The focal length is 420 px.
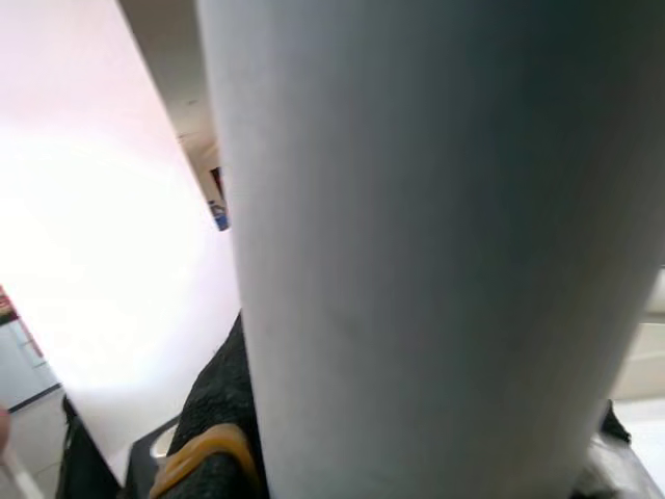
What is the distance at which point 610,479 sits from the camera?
65 mm

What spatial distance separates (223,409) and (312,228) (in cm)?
3.4

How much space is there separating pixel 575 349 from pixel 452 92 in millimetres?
37

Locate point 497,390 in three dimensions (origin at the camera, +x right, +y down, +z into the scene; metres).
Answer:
(0.021, 0.019, 0.054)

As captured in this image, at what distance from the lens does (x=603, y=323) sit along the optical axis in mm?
54

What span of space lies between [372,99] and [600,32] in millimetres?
23

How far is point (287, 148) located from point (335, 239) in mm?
12

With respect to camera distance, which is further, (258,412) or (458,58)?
(258,412)

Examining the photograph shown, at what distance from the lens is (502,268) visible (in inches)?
1.85

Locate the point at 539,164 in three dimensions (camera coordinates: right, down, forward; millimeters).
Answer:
(22, -8, 43)

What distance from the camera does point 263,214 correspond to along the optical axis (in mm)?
56

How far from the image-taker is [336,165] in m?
0.047

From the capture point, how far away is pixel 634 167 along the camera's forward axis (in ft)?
0.152

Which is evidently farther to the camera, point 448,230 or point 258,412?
point 258,412

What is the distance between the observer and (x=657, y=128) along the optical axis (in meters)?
0.045

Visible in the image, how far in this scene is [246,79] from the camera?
5.1cm

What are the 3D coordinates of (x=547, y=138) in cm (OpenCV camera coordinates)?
(2.2, -1.1, 4.3)

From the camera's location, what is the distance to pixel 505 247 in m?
0.046

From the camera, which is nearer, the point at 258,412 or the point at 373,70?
the point at 373,70
